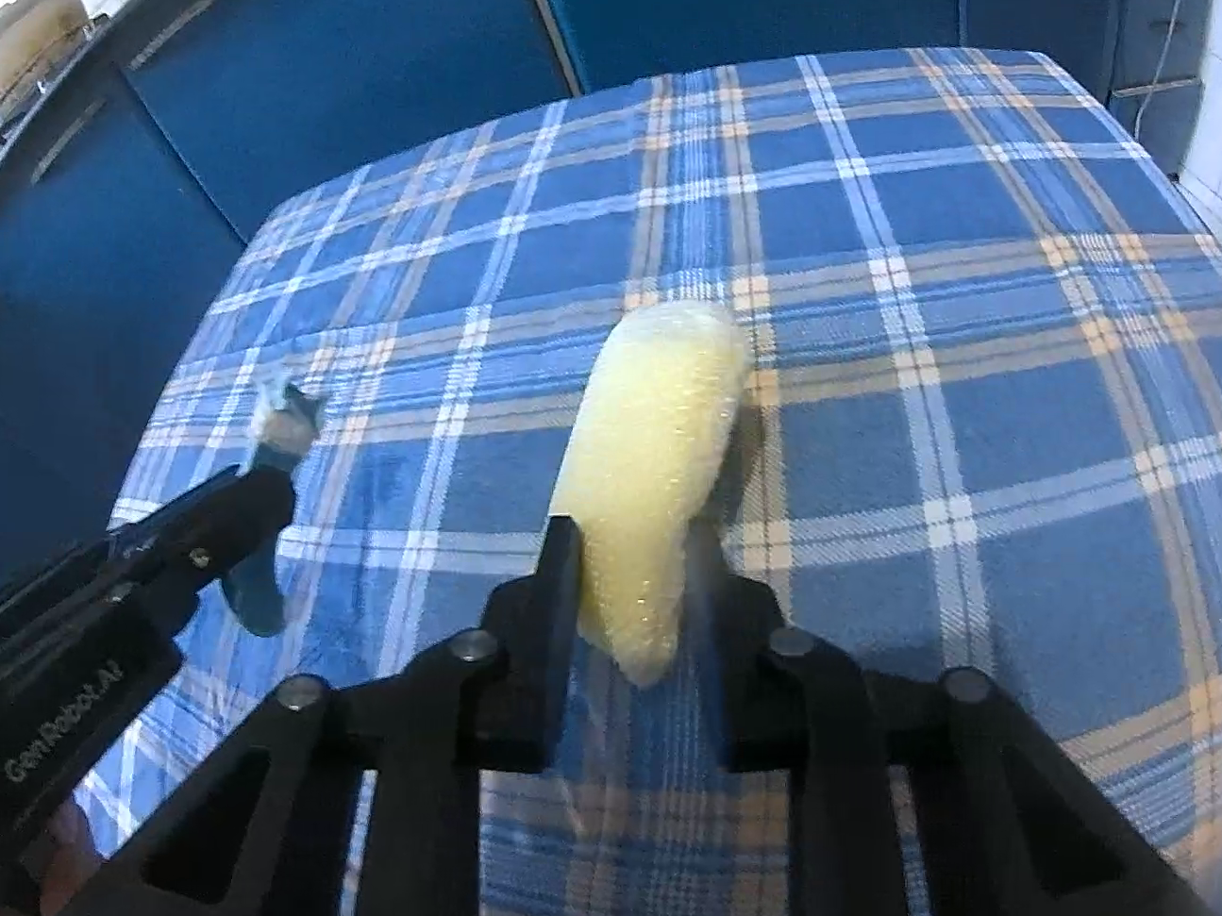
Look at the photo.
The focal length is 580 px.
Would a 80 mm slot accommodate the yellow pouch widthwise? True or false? true
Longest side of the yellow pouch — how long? 82 mm
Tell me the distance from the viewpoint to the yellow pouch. 123 mm
